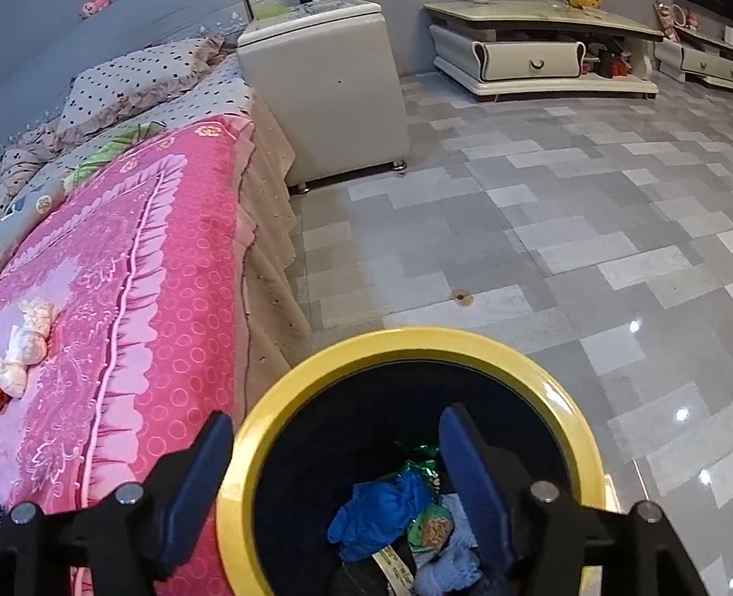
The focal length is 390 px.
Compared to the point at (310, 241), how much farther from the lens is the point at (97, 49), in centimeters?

The gap is 17.7 centimetres.

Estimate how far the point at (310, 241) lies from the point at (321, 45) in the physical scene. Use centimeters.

Estimated: 61.0 centimetres.

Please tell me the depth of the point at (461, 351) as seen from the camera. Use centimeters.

It's 29.9 centimetres away.

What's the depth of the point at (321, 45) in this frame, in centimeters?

96.9 centimetres.

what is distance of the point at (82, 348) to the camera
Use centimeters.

The depth is 31.0 centimetres.

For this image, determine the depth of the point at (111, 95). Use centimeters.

Estimated at 122.2 centimetres.

